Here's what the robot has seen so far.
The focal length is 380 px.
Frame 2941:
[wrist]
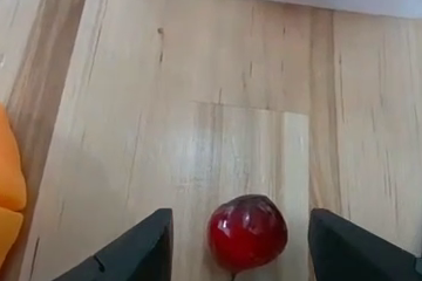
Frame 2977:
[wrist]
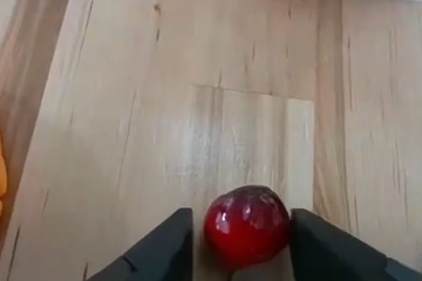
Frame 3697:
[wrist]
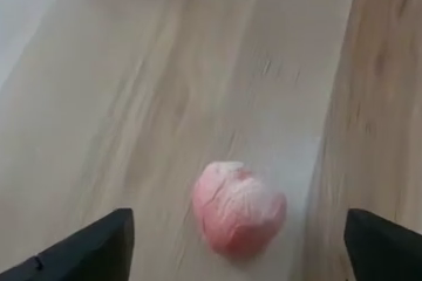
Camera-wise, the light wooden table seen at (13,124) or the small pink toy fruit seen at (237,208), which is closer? small pink toy fruit
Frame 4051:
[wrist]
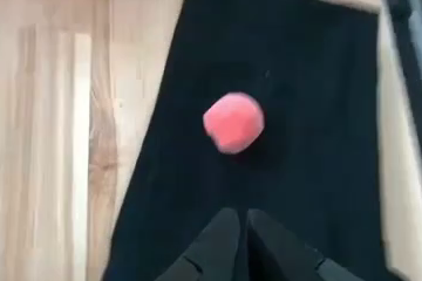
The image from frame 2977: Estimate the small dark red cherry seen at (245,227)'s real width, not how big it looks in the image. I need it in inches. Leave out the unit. 0.9
